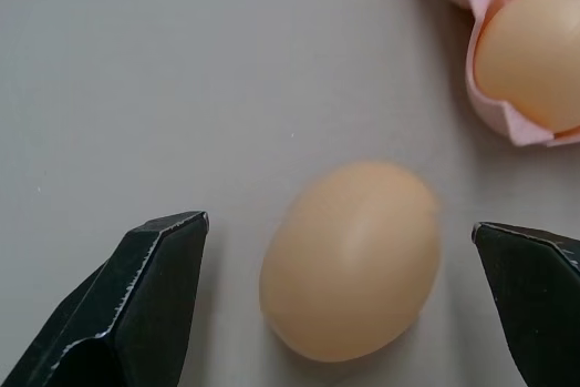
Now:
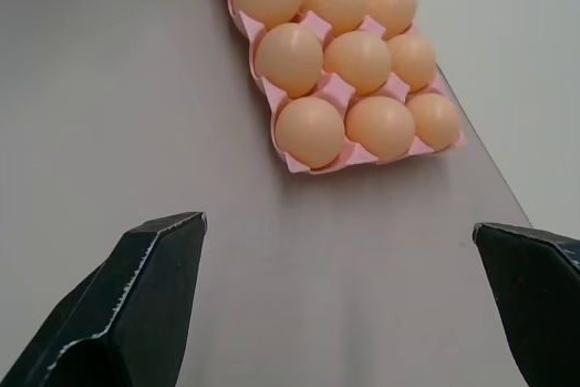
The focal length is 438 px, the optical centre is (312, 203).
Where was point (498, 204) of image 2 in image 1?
out of view
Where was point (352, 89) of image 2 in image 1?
out of view
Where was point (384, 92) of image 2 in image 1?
out of view
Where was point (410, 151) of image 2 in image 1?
out of view
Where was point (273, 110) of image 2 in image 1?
[479, 14]
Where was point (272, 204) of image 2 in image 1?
[463, 203]
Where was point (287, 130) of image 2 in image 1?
[508, 53]
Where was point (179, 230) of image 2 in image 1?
on the gripper
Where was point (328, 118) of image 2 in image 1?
out of view
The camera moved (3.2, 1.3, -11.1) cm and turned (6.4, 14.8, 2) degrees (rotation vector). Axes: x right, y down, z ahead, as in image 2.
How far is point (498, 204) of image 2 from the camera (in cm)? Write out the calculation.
Same point in image 1: out of view, so can't triangulate
Depth ≈ 31.4 cm
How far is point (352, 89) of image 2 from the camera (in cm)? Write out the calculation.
Same point in image 1: out of view, so can't triangulate
Depth ≈ 26.7 cm
